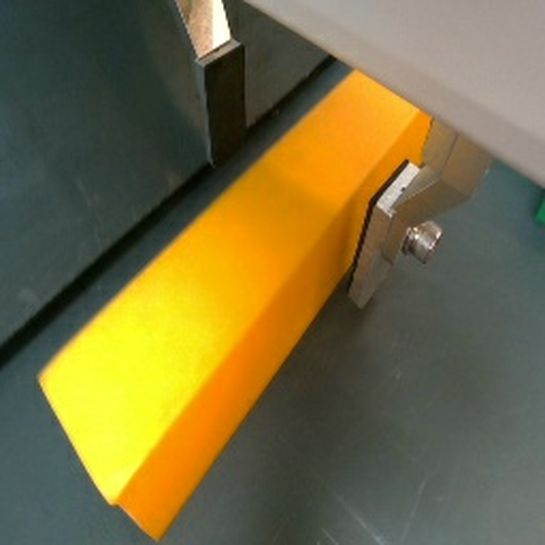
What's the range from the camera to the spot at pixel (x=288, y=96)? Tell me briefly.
Looks like 22.3 cm.
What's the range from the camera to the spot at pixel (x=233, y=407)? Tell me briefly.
Looks like 10.7 cm.
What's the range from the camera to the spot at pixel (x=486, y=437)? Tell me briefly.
Looks like 11.1 cm.
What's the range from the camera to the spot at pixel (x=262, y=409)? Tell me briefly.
Looks like 12.0 cm.
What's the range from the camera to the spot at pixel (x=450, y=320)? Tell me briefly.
Looks like 13.4 cm.
